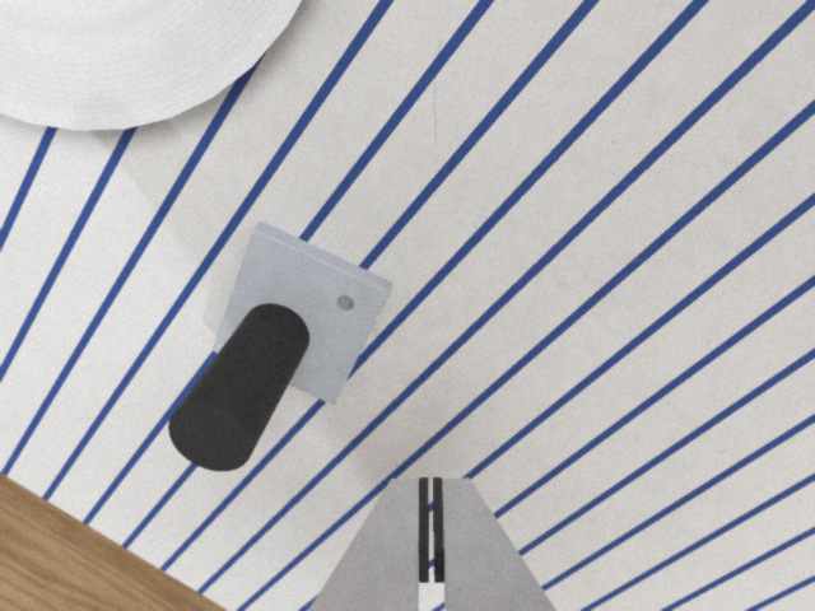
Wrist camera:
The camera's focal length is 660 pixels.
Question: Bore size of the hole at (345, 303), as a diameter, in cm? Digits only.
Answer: 0.7

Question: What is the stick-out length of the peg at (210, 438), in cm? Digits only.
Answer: 6.5

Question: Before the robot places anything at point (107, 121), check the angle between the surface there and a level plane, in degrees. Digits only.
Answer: 5

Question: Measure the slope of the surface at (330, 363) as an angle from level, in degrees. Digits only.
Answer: 0

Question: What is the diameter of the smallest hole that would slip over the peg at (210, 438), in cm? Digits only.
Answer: 2.8

